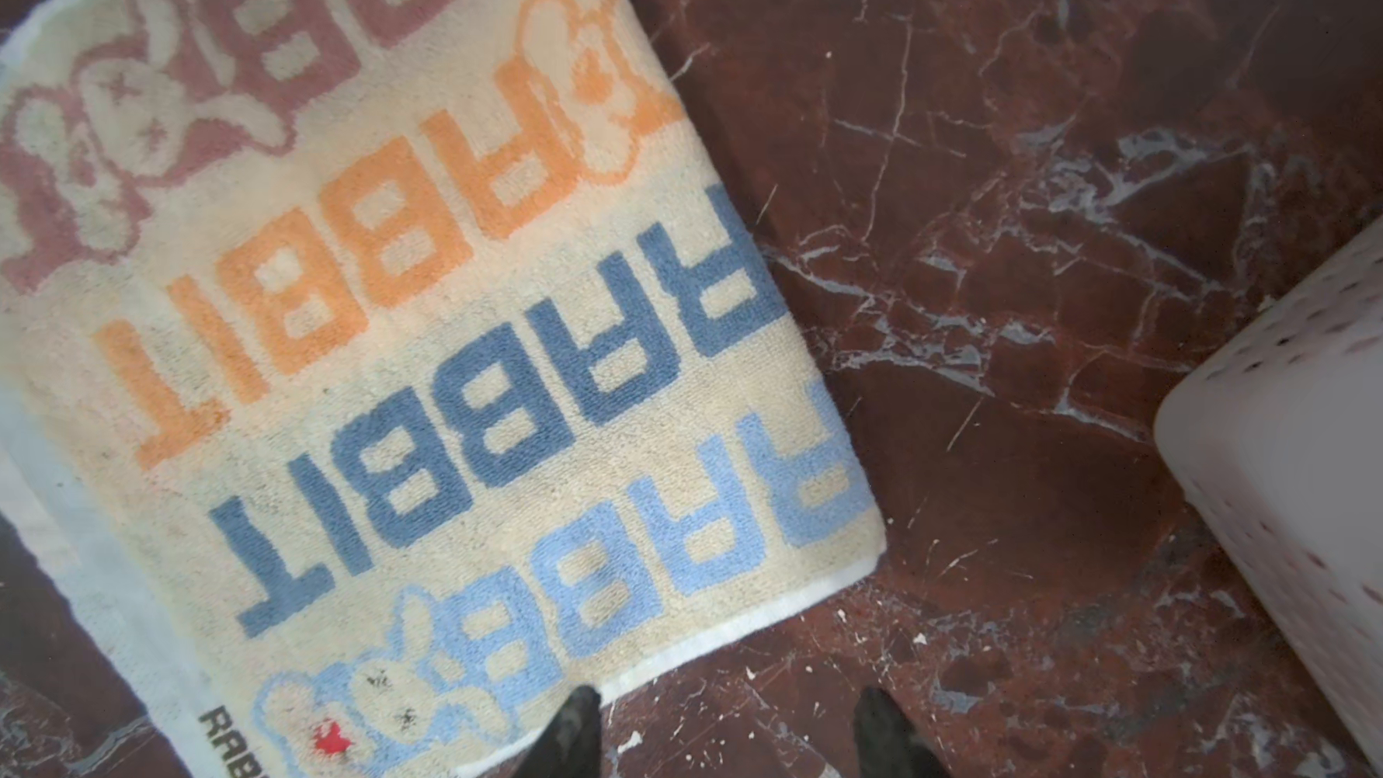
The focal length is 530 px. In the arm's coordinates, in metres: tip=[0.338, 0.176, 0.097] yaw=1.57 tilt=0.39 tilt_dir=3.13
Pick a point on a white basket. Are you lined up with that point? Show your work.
White basket: at (1326, 467)
Spot straight below the gripper: (714, 553)
Error right in the picture ~ 0.128 m
Error up in the picture ~ 0.038 m
Picture right, in the arm's axes = (cos(yaw), sin(yaw)) = (cos(1.57), sin(1.57)) = (0.001, 1.000)
Picture up, in the arm's axes = (-sin(yaw), cos(yaw)) = (-1.000, 0.001)
Move = error right * picture right + error up * picture up = 0.128 * (0.001, 1.000) + 0.038 * (-1.000, 0.001) = (-0.038, 0.128) m
New position = tip + move = (0.338, 0.176) + (-0.038, 0.128) = (0.300, 0.304) m
Length of the move = sqrt((-0.038)**2 + 0.128**2) = 0.134 m
Lined up (within 0.02 m)? 0.134 >= 0.02, so no
